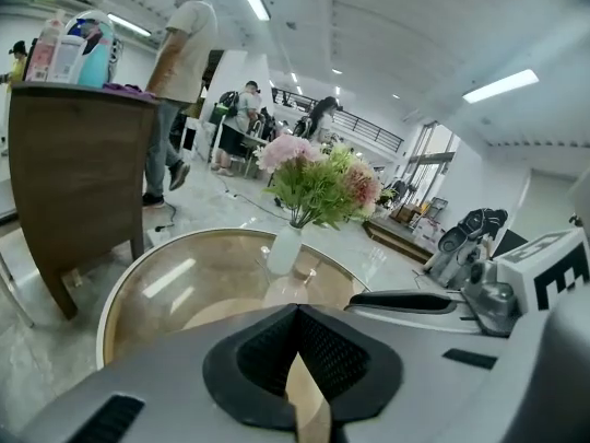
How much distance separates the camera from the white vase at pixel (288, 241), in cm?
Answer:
Approx. 34.6 centimetres
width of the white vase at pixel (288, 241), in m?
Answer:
Approx. 0.060 metres
